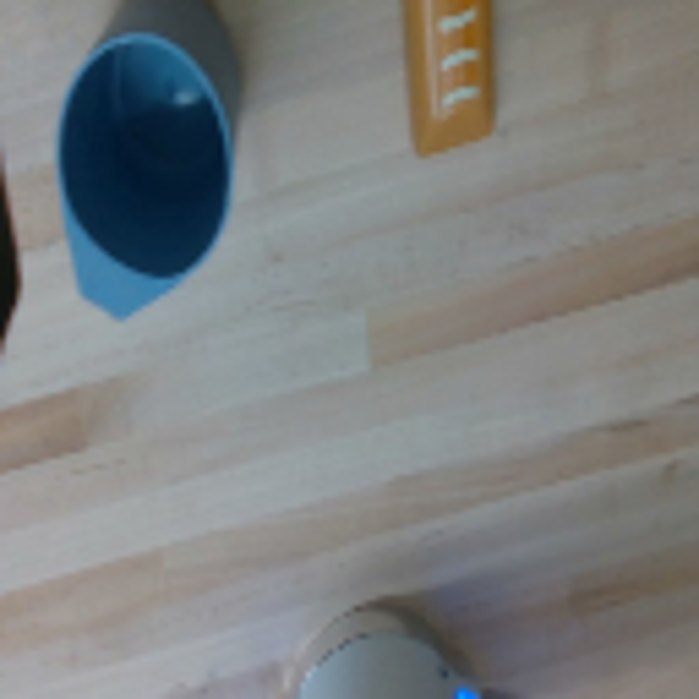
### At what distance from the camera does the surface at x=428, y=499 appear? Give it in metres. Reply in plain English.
That's 0.511 meters.

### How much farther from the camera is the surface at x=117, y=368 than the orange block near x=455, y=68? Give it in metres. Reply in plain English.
The surface at x=117, y=368 is farther by 0.067 meters.

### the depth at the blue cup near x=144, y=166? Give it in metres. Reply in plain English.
Depth: 0.403 meters.

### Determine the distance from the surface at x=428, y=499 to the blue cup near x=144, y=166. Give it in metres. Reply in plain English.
Just about 0.269 meters.

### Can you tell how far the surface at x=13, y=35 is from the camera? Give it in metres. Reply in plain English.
The camera is 0.372 meters from the surface at x=13, y=35.

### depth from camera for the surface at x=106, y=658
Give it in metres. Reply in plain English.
About 0.529 meters.

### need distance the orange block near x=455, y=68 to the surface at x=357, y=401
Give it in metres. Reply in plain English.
Somewhere around 0.182 meters.

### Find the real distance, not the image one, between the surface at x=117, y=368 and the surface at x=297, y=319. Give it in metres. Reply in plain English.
Around 0.121 meters.

